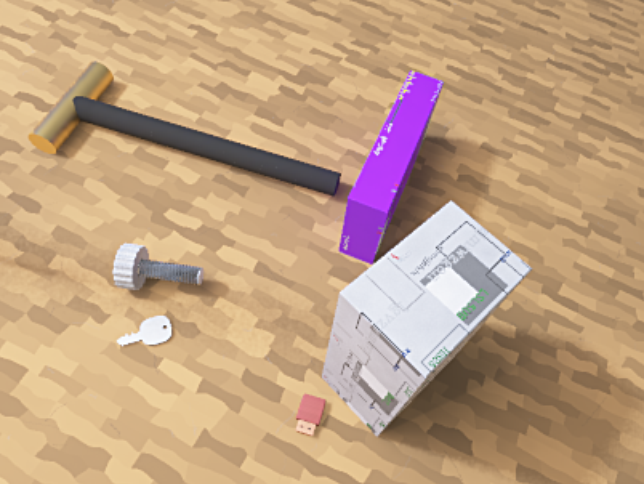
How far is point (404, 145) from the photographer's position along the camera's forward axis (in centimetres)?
44.1

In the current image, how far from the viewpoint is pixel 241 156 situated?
505mm

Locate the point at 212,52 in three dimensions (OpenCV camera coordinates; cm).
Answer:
(-12.8, -22.5, 61.5)

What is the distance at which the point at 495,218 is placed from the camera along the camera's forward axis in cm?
51.4

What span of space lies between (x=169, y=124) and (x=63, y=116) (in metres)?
0.10

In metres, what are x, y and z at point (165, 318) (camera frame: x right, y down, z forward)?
(-0.131, 0.065, 0.434)

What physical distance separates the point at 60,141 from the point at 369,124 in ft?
1.04

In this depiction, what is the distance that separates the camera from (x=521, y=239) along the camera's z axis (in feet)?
1.65

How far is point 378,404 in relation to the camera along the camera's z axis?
34.1cm

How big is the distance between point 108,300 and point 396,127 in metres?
0.29

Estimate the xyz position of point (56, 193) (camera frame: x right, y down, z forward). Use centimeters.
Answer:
(-25.0, -4.6, 49.7)

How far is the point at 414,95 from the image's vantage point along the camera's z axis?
0.47 meters

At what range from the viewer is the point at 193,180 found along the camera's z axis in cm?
51.5

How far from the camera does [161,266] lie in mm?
434

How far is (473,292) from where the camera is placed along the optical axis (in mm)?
282
